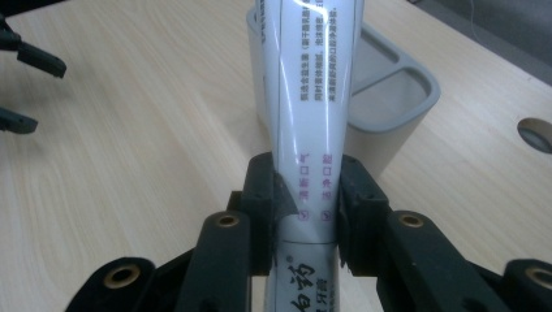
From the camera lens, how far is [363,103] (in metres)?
0.19

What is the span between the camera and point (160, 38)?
0.38m

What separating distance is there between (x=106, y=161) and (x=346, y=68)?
0.27 m

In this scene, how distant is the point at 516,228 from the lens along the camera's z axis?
0.25 m

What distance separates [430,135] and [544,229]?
12.6cm

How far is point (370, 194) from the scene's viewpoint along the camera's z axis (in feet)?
0.25

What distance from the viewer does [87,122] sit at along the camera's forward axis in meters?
0.30

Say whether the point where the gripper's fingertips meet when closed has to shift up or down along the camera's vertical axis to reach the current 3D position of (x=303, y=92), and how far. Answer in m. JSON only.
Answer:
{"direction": "up", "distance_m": 0.027}

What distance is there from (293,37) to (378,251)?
0.212 feet

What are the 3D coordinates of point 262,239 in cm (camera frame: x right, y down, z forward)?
(-0.3, 2.2, 7.6)

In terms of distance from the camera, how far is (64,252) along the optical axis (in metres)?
0.23

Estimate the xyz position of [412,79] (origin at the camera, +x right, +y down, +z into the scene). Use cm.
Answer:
(9.4, -5.3, 19.3)

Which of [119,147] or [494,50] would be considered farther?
[494,50]

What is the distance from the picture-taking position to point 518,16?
59.32 inches

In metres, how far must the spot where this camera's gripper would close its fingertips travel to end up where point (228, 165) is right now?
0.17

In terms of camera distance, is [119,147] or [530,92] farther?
[530,92]

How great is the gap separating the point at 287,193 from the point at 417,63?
162 millimetres

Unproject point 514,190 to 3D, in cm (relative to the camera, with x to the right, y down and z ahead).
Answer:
(23.3, 3.3, 27.1)

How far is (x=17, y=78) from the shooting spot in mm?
332

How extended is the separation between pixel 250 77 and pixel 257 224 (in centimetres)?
29.2

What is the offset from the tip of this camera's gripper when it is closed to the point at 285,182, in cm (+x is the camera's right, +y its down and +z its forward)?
(-0.6, 0.0, -2.7)

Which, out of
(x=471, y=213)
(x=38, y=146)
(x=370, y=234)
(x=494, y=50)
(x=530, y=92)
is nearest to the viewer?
(x=370, y=234)

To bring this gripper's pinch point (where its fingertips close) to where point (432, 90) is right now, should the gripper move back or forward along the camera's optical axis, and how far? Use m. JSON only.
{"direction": "forward", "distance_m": 0.067}

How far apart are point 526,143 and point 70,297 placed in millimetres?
454

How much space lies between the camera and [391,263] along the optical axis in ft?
0.23

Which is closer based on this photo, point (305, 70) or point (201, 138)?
point (305, 70)

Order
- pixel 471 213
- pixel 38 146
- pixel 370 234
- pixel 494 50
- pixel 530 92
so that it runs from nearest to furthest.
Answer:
pixel 370 234 → pixel 471 213 → pixel 38 146 → pixel 530 92 → pixel 494 50
